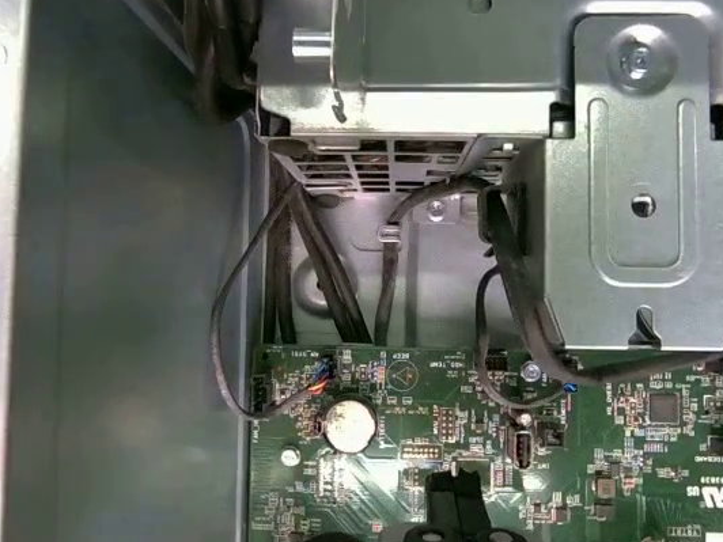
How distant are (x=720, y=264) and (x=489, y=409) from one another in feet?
0.350

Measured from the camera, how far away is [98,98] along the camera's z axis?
10.0cm

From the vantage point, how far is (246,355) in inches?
8.33

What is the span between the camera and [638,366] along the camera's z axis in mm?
199

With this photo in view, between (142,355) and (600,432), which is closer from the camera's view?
(142,355)

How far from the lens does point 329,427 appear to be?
210 mm

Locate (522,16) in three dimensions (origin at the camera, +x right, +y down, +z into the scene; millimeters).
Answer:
(41, -64, 133)

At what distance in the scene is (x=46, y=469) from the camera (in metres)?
0.080

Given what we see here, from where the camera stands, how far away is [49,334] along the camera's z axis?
80 mm

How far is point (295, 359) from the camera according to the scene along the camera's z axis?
0.711ft

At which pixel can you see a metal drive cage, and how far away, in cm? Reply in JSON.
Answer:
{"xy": [638, 197], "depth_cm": 13.1}

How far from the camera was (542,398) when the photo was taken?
0.205 m

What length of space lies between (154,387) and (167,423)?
0.049 feet

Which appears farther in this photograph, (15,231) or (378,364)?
(378,364)

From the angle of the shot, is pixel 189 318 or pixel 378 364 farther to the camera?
pixel 378 364

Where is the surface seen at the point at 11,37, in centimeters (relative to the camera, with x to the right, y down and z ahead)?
(-4.6, -3.1, 7.1)

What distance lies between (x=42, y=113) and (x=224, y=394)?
0.121m

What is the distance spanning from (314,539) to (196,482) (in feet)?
0.240
